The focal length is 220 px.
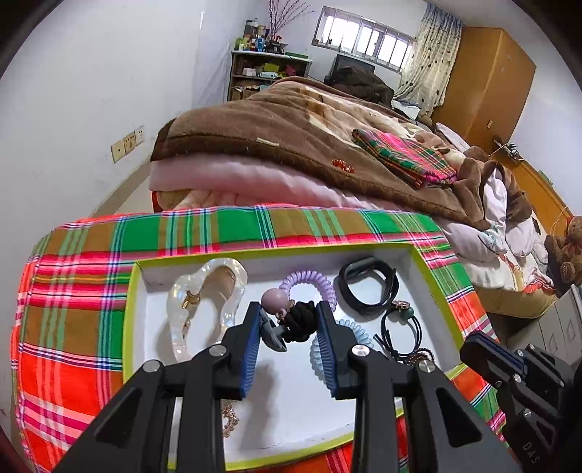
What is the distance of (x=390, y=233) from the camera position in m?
0.280

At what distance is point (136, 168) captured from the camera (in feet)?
3.054

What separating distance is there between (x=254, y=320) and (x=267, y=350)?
7.0 cm

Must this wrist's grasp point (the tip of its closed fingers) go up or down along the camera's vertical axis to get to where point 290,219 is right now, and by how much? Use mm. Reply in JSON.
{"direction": "up", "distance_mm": 69}

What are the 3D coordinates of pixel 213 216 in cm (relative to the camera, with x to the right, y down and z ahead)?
(-8.0, -3.7, 23.3)

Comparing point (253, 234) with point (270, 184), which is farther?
point (270, 184)

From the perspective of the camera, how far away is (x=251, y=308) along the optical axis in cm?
11.3

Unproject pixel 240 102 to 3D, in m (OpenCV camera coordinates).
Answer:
(-0.111, -0.353, 0.443)

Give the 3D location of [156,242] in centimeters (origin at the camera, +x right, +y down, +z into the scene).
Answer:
(-13.3, -0.9, 20.1)

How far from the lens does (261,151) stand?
13.50 inches

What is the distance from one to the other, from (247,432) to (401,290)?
0.203m

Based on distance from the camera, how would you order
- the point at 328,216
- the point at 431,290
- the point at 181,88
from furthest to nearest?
the point at 181,88 > the point at 328,216 > the point at 431,290

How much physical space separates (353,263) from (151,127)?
127.6 centimetres

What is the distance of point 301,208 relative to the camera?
0.271 metres

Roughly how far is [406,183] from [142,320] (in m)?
0.615

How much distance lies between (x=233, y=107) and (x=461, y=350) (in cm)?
54.2

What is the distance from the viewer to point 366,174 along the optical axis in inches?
17.97

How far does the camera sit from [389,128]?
808 mm

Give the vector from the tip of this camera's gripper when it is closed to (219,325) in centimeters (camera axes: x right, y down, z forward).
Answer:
(-5.3, 2.5, 3.4)

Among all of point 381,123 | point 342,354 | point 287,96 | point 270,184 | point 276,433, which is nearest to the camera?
point 342,354

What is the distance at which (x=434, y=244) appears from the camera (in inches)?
11.60

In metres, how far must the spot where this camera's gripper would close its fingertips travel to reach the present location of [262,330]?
0.023

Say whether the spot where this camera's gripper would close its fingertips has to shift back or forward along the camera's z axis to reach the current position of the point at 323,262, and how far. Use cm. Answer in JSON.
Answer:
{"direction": "forward", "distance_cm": 7.7}

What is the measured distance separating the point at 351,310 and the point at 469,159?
89.6cm

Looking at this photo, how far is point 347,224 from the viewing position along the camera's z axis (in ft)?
0.886

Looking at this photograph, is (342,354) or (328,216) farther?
(328,216)

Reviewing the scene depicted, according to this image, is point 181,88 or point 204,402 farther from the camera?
point 181,88
